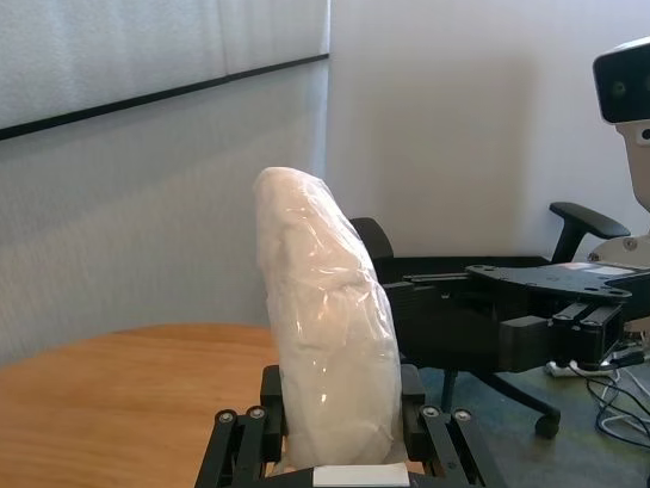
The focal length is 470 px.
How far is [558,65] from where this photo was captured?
3.457ft

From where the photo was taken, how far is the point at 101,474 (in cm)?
38.7

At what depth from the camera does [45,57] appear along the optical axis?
0.511 metres

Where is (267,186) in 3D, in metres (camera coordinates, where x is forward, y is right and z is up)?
(0.186, -0.023, 0.023)

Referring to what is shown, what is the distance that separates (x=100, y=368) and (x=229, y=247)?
0.464 meters

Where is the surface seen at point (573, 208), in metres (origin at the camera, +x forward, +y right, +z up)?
(1.115, 0.585, 0.084)

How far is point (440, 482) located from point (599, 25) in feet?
3.862

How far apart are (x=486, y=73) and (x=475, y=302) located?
989 millimetres

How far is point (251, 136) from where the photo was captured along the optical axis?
3.101 ft

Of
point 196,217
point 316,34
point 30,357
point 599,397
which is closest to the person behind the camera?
point 30,357

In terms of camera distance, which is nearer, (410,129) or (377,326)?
(377,326)

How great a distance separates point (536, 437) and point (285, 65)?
4.042ft

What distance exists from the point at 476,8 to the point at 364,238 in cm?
57.3

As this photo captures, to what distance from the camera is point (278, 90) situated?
100.9 cm

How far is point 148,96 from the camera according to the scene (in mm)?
662

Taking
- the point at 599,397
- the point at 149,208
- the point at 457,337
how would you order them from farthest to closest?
1. the point at 599,397
2. the point at 457,337
3. the point at 149,208

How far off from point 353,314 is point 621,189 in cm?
120.4

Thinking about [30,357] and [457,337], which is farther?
[457,337]

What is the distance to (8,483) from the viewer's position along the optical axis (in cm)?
38.0

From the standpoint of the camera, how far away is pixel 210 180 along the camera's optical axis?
851 millimetres

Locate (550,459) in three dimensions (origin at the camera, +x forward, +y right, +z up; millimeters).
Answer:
(1296, 623, -597)

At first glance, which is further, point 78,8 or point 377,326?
point 78,8

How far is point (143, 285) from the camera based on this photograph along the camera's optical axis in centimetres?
73.8
